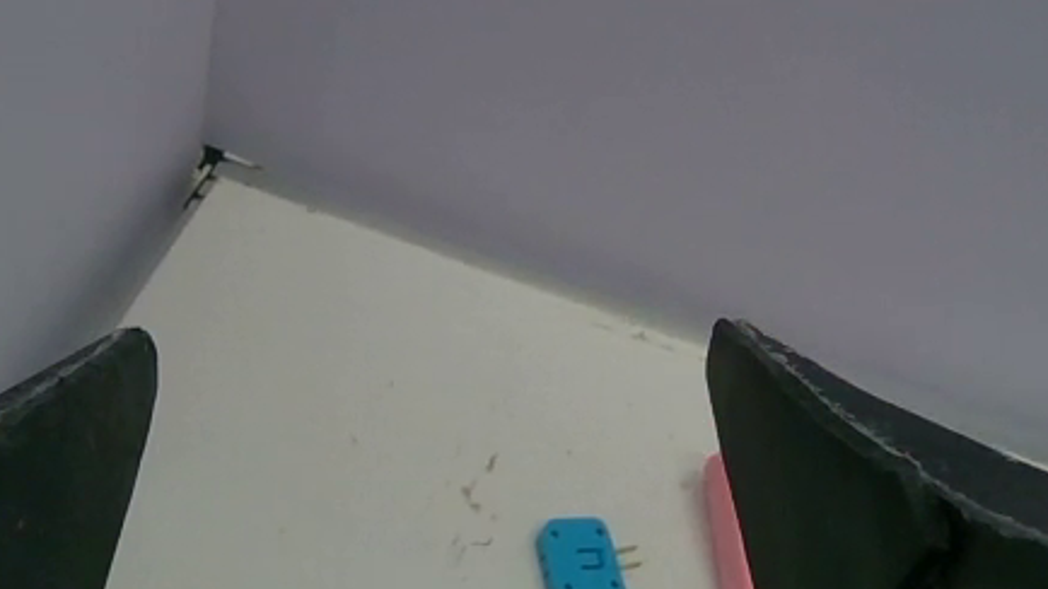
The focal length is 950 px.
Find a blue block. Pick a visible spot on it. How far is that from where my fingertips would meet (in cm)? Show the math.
Where the fingertips would meet: pixel (434, 335), depth ≈ 14.8 cm
Blue block: pixel (580, 570), depth ≈ 66.1 cm
Forward = object depth − fingertip depth = 66.1 − 14.8 = 51.3 cm
Right of the fingertips ≈ 7.4 cm
Down from the fingertips ≈ 25.2 cm
Total distance = √(forward² + right² + down²) = √(51.3² + 7.4² + 25.2²) = 57.6 cm
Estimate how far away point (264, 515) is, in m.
0.644
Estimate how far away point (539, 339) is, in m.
0.831
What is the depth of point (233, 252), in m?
0.809
